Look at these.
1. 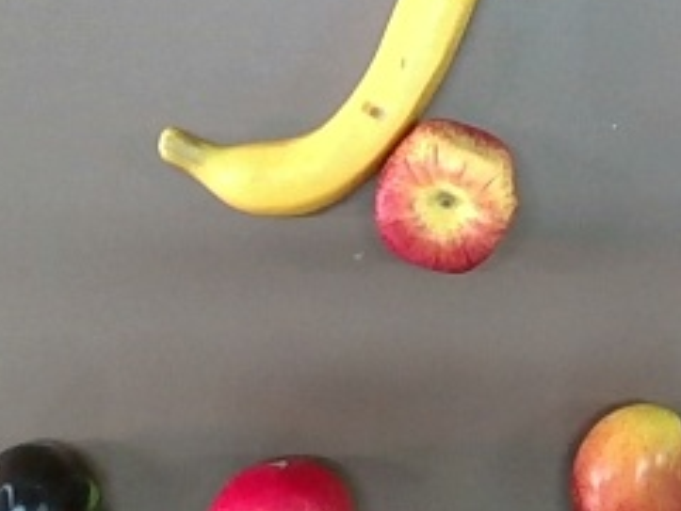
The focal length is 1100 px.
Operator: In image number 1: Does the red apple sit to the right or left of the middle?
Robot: right
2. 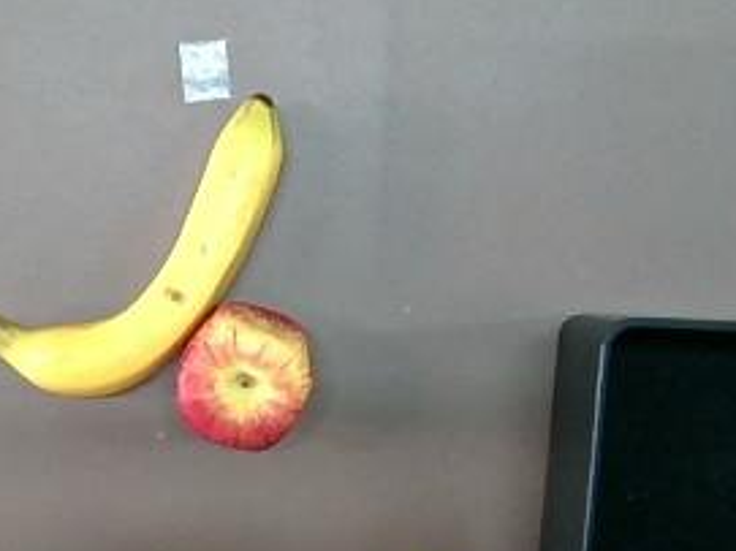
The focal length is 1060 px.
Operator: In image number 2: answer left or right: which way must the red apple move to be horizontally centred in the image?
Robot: right
